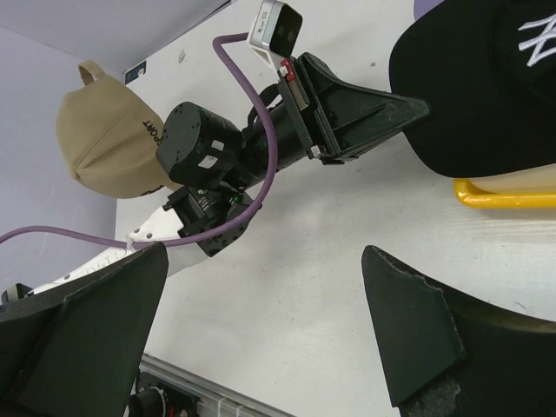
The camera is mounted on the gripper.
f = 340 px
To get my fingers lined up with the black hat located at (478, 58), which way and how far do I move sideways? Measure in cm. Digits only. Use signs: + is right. +15.5
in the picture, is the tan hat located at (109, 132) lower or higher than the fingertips higher
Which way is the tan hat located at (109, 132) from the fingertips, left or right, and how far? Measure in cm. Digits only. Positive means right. -22.9
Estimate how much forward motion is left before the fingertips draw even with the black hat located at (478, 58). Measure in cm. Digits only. 16.9
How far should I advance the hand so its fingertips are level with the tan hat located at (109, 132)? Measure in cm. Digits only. 29.8
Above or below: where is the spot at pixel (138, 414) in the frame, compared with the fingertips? below
